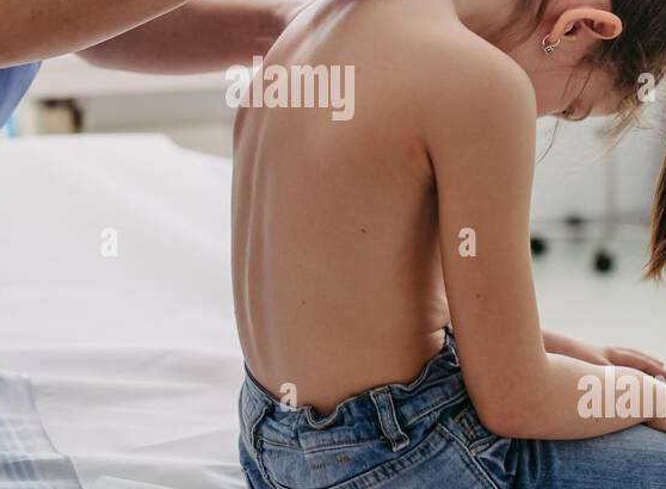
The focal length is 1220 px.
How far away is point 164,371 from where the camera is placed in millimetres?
1467

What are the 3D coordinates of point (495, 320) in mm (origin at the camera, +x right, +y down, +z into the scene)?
(126, 58, 965)

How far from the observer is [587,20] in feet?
3.38

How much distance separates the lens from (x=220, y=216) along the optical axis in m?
2.05

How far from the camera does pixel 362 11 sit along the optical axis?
3.32ft

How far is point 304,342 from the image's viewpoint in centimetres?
103

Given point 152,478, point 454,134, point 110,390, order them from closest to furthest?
point 454,134 < point 152,478 < point 110,390

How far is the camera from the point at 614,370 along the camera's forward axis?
106 cm

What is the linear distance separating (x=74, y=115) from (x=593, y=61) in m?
2.38

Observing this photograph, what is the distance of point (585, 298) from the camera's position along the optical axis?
374cm

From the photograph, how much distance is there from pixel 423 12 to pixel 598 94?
21 cm

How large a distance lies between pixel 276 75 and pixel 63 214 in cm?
105

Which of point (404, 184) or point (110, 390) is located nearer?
point (404, 184)

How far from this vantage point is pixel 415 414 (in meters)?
1.02

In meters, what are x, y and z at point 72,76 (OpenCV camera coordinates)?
(-0.64, -0.41, 2.97)

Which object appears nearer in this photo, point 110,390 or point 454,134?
point 454,134

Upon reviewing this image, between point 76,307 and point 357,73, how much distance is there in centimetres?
83

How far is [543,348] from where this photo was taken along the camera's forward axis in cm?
99

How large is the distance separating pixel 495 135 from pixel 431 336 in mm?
217

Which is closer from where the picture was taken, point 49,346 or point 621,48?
point 621,48

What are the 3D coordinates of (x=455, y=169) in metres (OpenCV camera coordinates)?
(0.09, -0.06, 0.93)

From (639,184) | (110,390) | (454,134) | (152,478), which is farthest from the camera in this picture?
(639,184)

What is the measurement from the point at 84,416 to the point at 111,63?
0.41 meters
